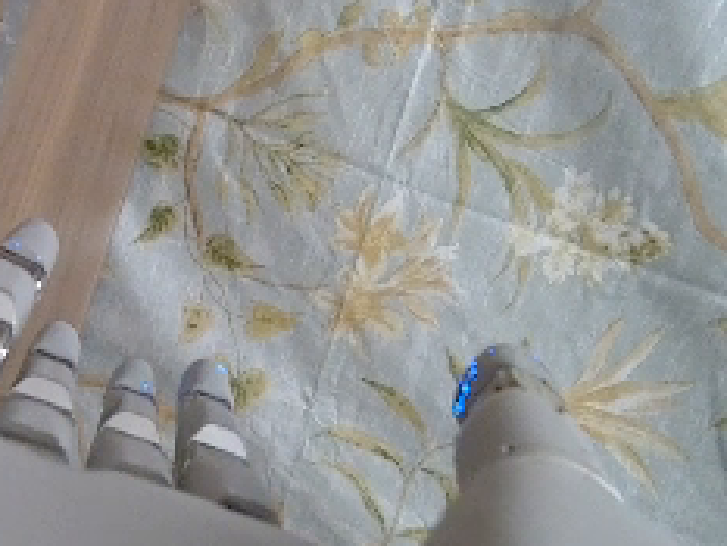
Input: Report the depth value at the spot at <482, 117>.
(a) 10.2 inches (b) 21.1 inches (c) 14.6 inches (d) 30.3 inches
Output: (b) 21.1 inches
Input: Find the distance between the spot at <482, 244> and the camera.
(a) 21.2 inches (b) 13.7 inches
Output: (a) 21.2 inches
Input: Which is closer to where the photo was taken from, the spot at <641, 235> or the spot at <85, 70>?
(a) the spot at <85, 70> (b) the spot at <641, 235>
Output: (a) the spot at <85, 70>
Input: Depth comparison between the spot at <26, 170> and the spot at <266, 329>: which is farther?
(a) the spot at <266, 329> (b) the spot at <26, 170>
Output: (a) the spot at <266, 329>
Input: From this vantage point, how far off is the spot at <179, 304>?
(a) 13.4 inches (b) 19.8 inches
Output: (b) 19.8 inches
